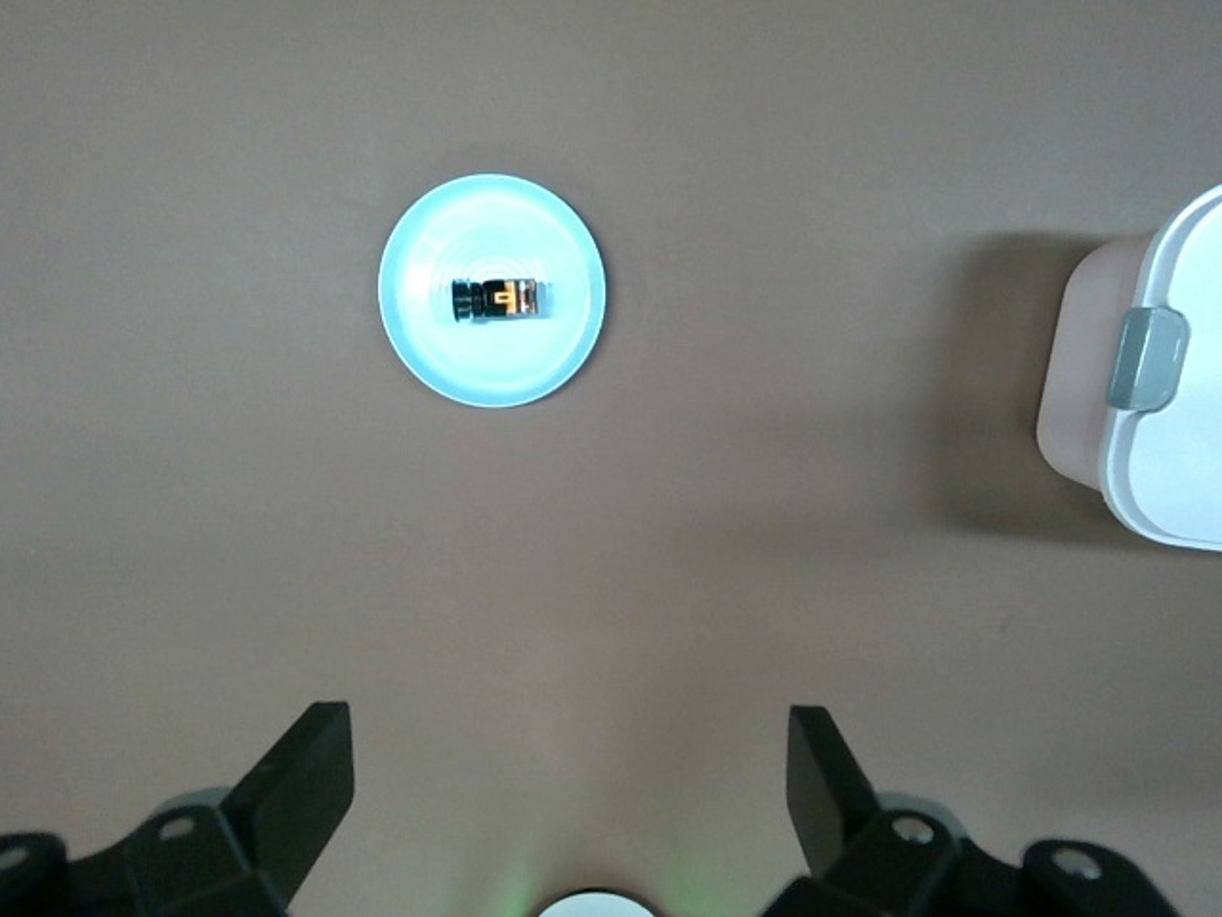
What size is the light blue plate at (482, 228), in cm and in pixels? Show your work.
Real size ≈ 18.5 cm
Edges: (491, 174), (491, 405)
Size in pixels = 405 − 174 = 231 px
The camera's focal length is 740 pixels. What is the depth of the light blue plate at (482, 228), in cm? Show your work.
Distance from the camera = focal length × real size / size in pixels = 740 × 18.5 / 231 = 59.3 cm
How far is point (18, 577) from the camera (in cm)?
67.1
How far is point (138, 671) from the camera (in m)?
0.69
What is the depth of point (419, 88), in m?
0.59
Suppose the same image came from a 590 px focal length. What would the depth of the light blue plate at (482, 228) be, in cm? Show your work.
Distance from the camera = focal length × real size / size in pixels = 590 × 18.5 / 231 = 47.3 cm
